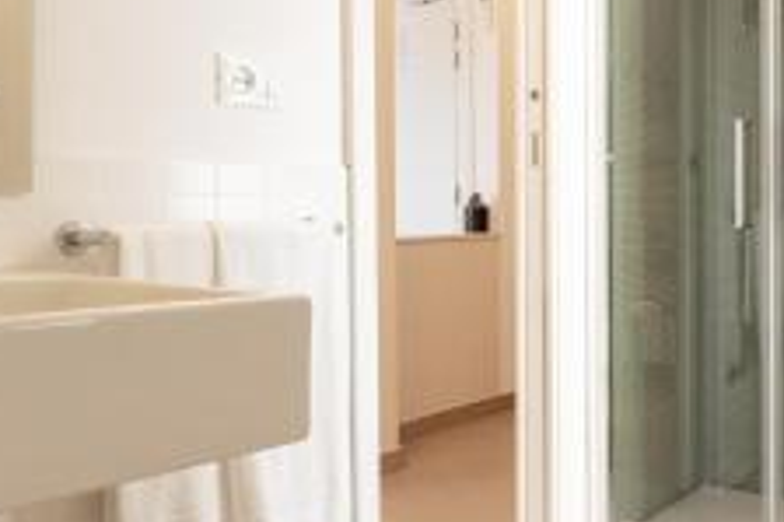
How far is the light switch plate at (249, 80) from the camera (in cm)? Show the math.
Endpoints: (213, 94), (277, 94)
Physical size ≈ 10.1 cm
Size in the image = 277 − 213 = 64 px
Focal length ≈ 1000 px
Depth = focal length × physical size ÷ size in the image = 1000 × 10.1 ÷ 64 = 157.8 cm
